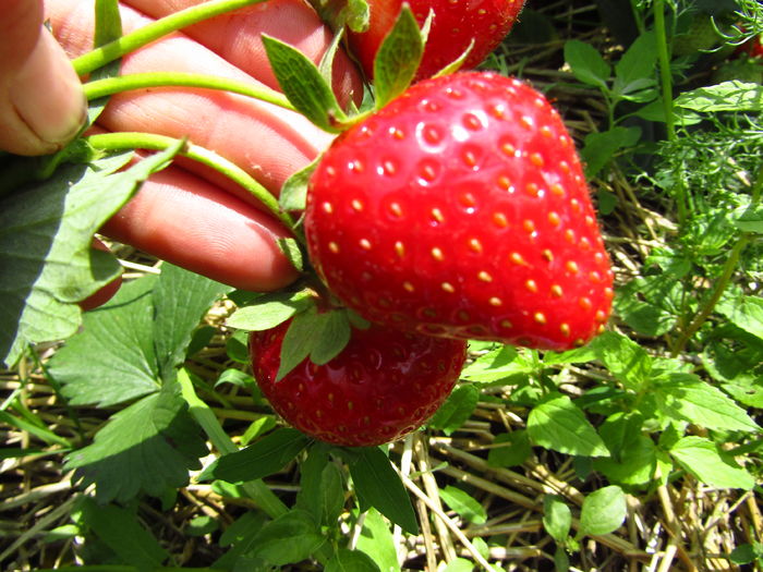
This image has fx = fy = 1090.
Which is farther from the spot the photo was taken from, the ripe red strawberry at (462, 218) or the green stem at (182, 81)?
green stem
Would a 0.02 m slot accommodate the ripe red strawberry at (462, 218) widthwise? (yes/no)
No.
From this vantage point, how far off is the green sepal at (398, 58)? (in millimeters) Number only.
184
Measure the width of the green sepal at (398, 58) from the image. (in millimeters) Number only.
7
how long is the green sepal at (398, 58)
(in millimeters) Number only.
17
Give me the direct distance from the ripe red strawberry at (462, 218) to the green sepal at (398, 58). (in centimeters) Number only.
3.0
